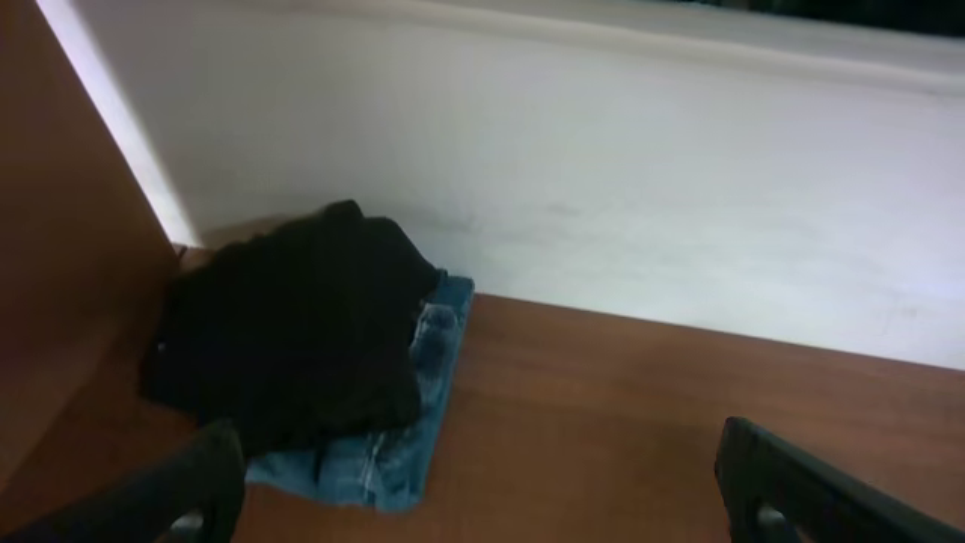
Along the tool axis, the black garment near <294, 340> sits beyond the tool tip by 31 centimetres.
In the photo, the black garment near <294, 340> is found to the left of the gripper.
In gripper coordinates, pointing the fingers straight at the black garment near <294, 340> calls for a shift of 18 centimetres left and 19 centimetres down.
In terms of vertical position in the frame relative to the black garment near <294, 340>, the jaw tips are further down.
